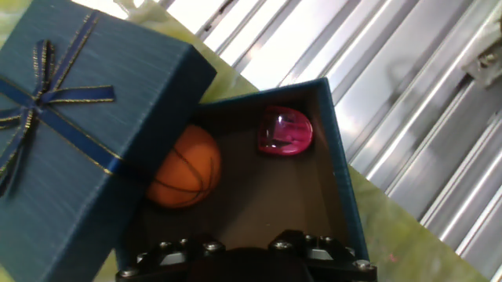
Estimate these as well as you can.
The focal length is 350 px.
Operator: Someone faces the lens and wants the orange basketball. Starting from the pink toy, which way should they reach, their right or left?
Robot: Right
Operator: Tap the orange basketball on its side farthest from the pink toy. Does it scoot left or right as the camera sees it?
Robot: Right
